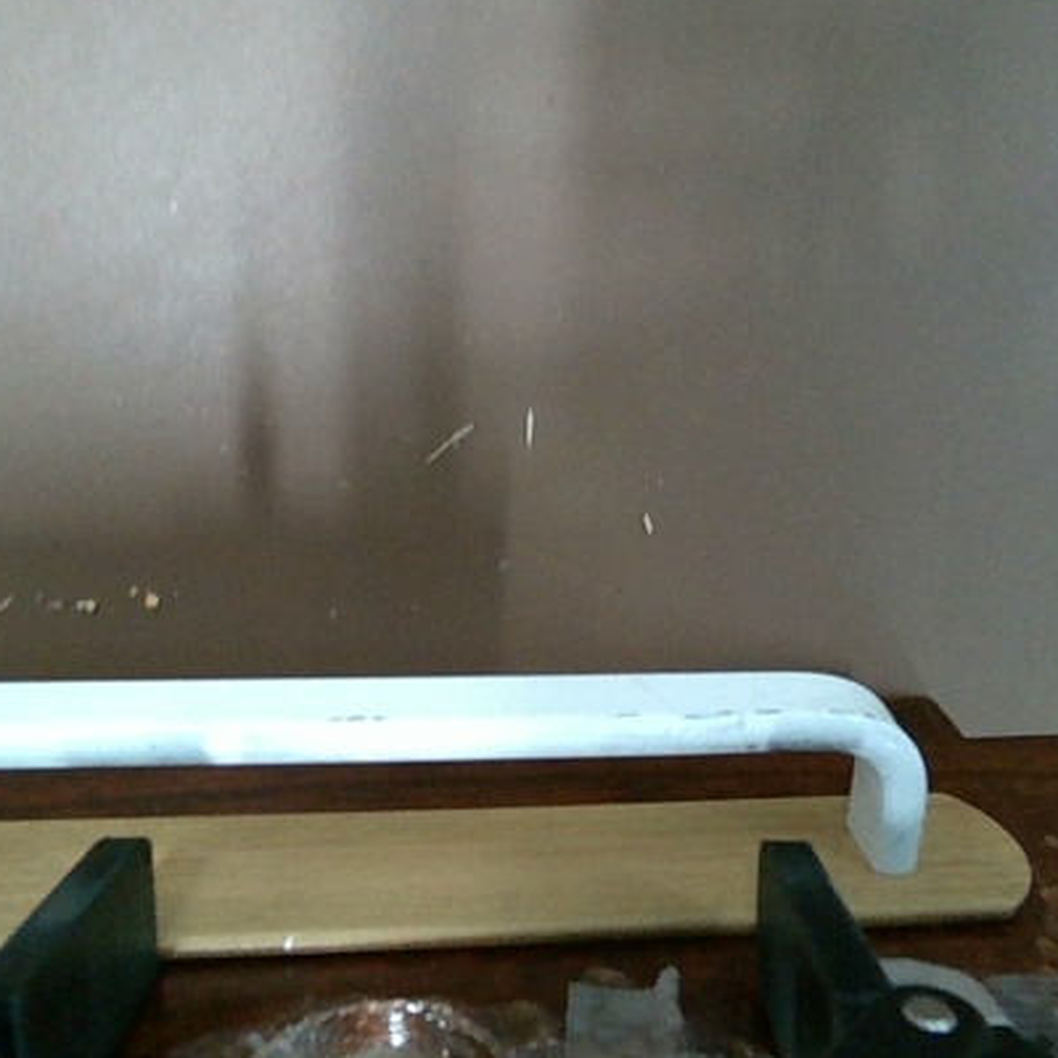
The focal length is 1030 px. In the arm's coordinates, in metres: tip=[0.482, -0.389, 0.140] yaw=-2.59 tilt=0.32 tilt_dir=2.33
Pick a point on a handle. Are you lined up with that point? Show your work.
Handle: at (495, 715)
Spot straight below the gripper: (451, 499)
Error right in the picture: about 0.007 m
Error up in the picture: about 0.019 m, ignoring height (the point only appears below the landing spot because of the viewpoint)
Picture right, in the arm's axes = (cos(yaw), sin(yaw)) = (cos(-2.59), sin(-2.59)) = (-0.852, -0.524)
Picture up, in the arm's axes = (-sin(yaw), cos(yaw)) = (0.524, -0.852)
Move = error right * picture right + error up * picture up = 0.007 * (-0.852, -0.524) + 0.019 * (0.524, -0.852) = (0.004, -0.020) m
Target = tip + move = (0.482, -0.389) + (0.004, -0.020) = (0.486, -0.409) m
Distance to move = sqrt(0.004^2 + (-0.020)^2) = 0.02040 m
Lined up (within 0.02 m)? 0.02040 >= 0.02, so no
